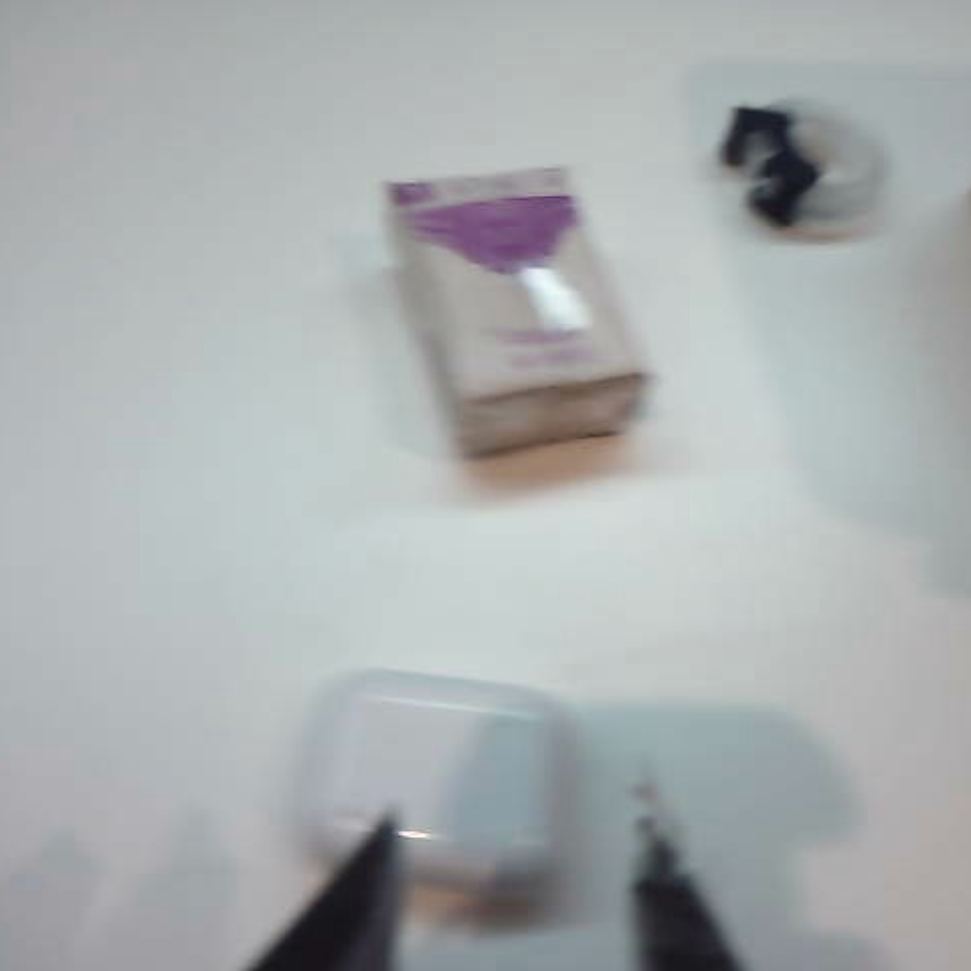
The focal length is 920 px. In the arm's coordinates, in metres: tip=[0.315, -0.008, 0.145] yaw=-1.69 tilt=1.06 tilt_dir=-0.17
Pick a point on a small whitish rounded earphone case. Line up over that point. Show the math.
Small whitish rounded earphone case: pixel (435, 773)
Going straight down, the gripper lands at: (505, 959)
Error right in the picture ≈ -0.018 m
Error up in the picture ≈ 0.032 m
Picture right, in the arm's axes = (cos(yaw), sin(yaw)) = (cos(-1.69), sin(-1.69)) = (-0.119, -0.993)
Picture up, in the arm's axes = (-sin(yaw), cos(yaw)) = (0.993, -0.119)
Move = error right * picture right + error up * picture up = -0.018 * (-0.119, -0.993) + 0.032 * (0.993, -0.119) = (0.034, 0.014) m
Target = tip + move = (0.315, -0.008) + (0.034, 0.014) = (0.349, 0.006) m
Length of the move = sqrt(0.034^2 + 0.014^2) = 0.037 m
Lined up already (within 0.02 m)? 0.037 >= 0.02, so no
